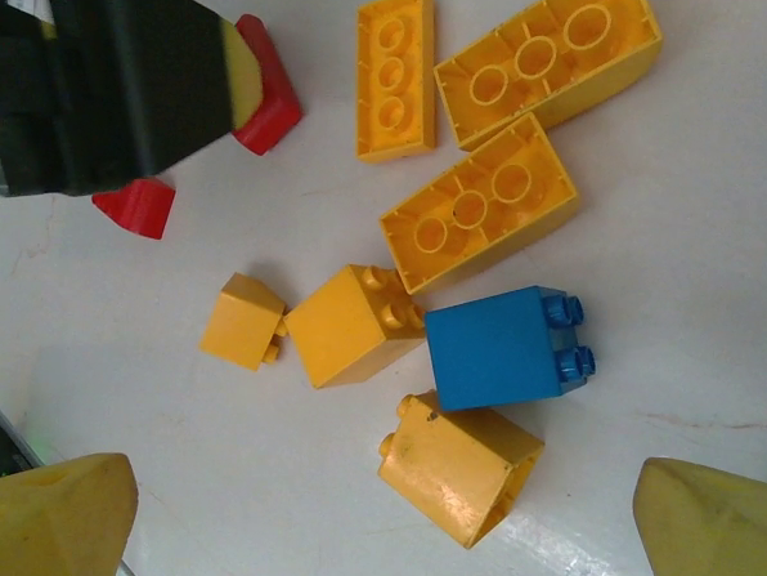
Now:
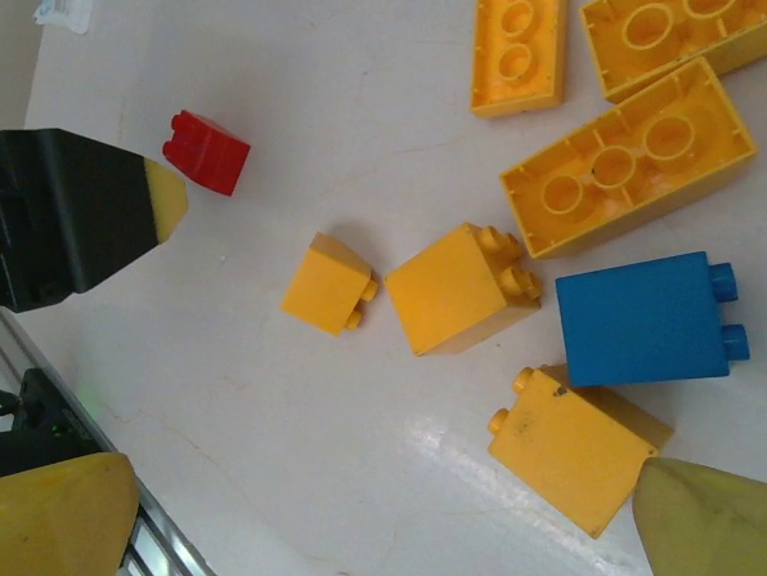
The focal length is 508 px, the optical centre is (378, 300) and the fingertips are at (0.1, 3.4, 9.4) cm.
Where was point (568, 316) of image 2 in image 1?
[435, 347]
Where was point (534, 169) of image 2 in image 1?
[411, 211]
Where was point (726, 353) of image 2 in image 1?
[560, 375]
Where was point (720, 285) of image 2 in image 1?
[551, 315]
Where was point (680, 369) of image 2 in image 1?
[525, 391]
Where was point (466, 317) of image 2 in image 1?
[354, 351]
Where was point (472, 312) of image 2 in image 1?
[359, 346]
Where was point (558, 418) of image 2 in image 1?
[431, 440]
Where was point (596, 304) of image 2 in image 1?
[457, 335]
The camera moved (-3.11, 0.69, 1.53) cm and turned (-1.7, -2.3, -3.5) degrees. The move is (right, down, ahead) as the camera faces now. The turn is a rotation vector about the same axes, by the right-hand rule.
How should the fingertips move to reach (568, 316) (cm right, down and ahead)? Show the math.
Match in image 1: (435, 347)
Lens distortion: small
Without the rotation = (435, 347) rotated by (1.7, 2.3, 3.5) degrees = (453, 336)
Shift in x = 453 - 568 = -115 px
Pixels from centre = 453 - 378 = 75 px
Depth = (focal length × move right - pixels from centre × move ahead) / shift = (508 × (-3.11) - 75 × 1.53) / (-115) = (-1579.88 - 114.75) / (-115) = -1694.63 / (-115) = 14.7 cm
Right of the camera = (x - centre x) × depth / focal length = (568 - 378) × 14.7 / 508 = 5.5 cm
Down from the camera = (y - centre y) × depth / focal length = (316 - 300) × 14.7 / 508 = 0.5 cm
From the fingertips = (right, down, depth) - fingertips = (5.5, 0.5, 14.7) - (0.1, 3.4, 9.4) = (5.4, -2.9, 5.3) cm
Between the fingers? no
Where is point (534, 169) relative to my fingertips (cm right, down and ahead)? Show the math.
Match in image 1: (411, 211)
Lens distortion: small
Without the rotation = (411, 211) rotated by (1.7, 2.3, 3.5) degrees = (438, 198)
Shift in x = 438 - 534 = -96 px
Pixels from centre = 438 - 378 = 60 px
Depth = (focal length × move right - pixels from centre × move ahead) / shift = (508 × (-3.11) - 60 × 1.53) / (-96) = (-1579.88 - 91.8) / (-96) = -1671.68 / (-96) = 17.4 cm
Right of the camera = (x - centre x) × depth / focal length = (534 - 378) × 17.4 / 508 = 5.3 cm
Down from the camera = (y - centre y) × depth / focal length = (169 - 300) × 17.4 / 508 = -4.5 cm
From the fingertips = (right, down, depth) - fingertips = (5.3, -4.5, 17.4) - (0.1, 3.4, 9.4) = (5.2, -7.9, 8.0) cm
Between the fingers? no
